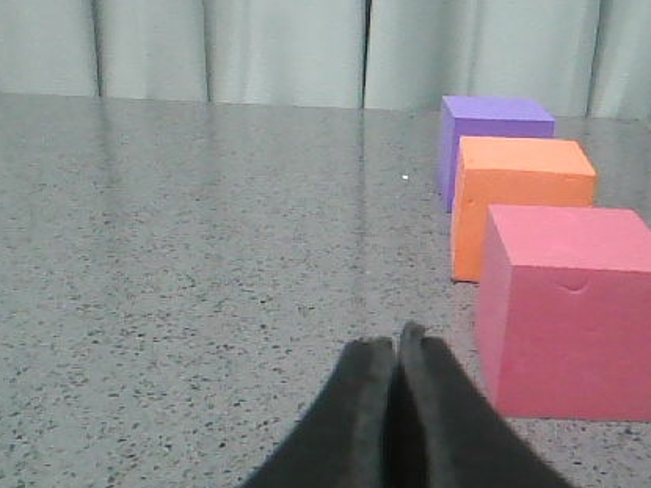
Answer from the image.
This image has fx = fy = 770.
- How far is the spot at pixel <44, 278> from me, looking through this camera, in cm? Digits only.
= 38.1
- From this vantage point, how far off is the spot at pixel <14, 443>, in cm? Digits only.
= 26.9
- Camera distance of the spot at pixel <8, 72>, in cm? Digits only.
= 69.7
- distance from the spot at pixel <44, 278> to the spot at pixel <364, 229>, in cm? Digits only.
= 16.7
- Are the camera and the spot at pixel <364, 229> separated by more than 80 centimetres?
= No.
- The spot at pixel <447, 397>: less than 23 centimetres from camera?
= Yes.
